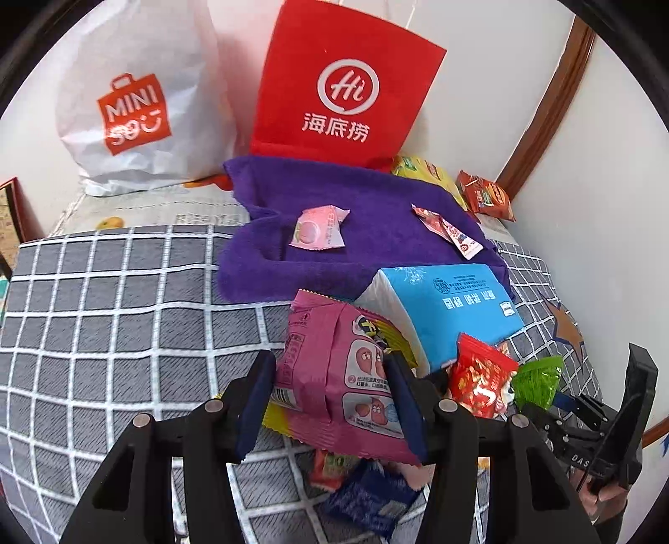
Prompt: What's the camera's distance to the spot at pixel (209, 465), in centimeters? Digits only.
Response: 4.7

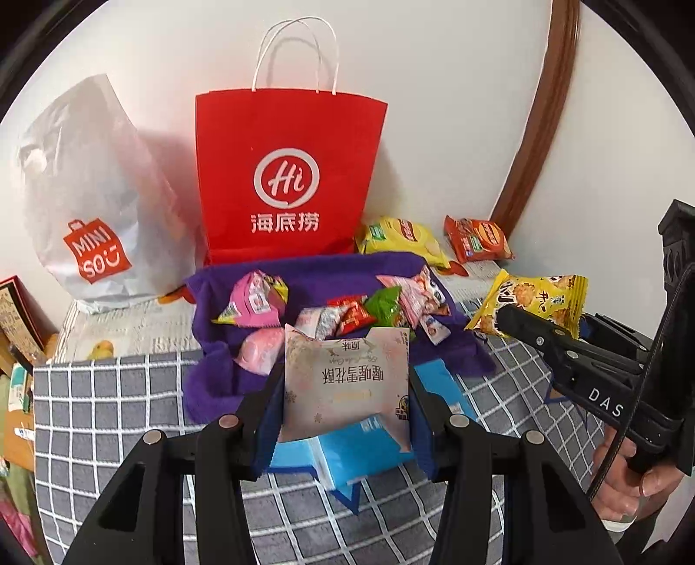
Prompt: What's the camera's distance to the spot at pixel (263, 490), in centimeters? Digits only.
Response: 19.5

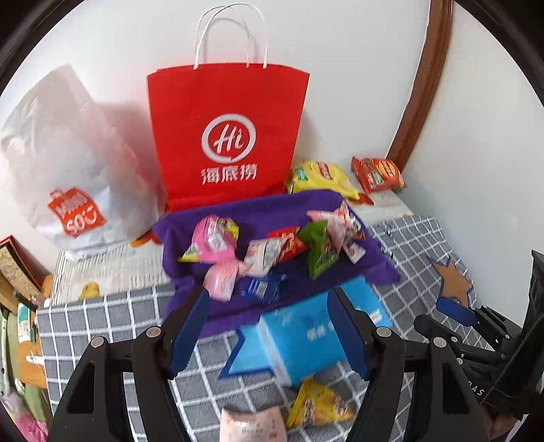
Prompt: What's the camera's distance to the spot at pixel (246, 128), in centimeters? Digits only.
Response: 28.8

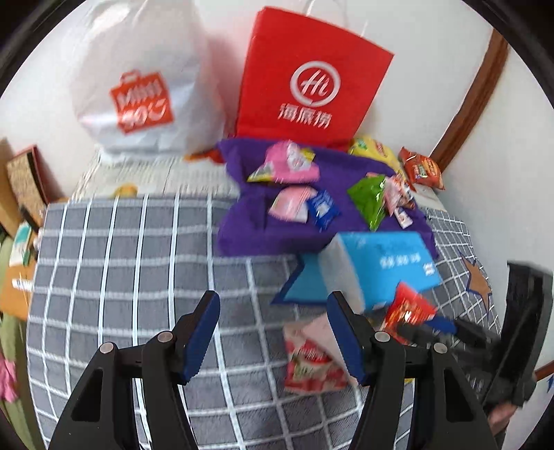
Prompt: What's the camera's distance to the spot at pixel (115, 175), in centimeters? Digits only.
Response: 26.5

